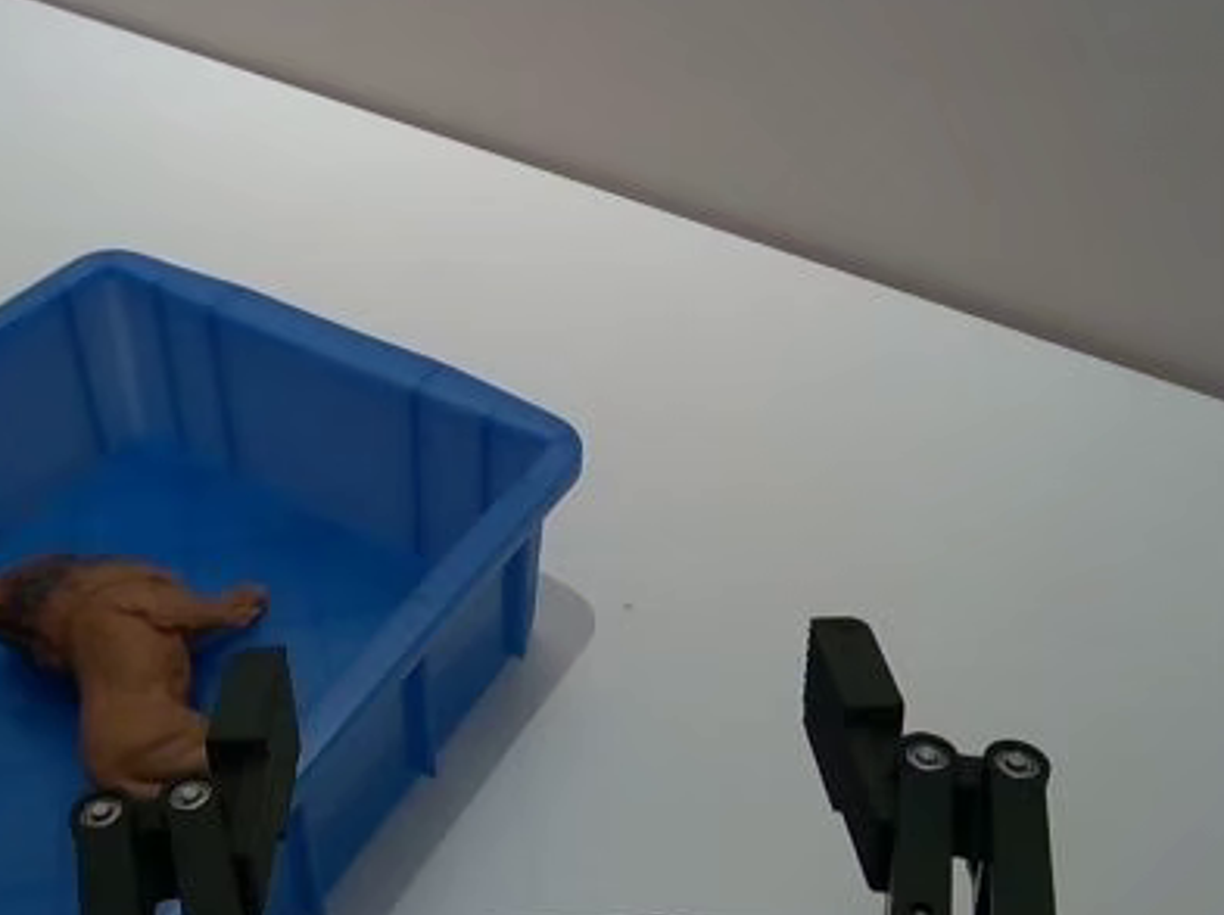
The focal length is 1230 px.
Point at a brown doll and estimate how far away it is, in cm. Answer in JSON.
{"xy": [116, 620], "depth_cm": 31.5}
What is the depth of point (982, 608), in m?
0.374
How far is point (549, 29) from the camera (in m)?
0.560
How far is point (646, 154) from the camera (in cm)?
56.4
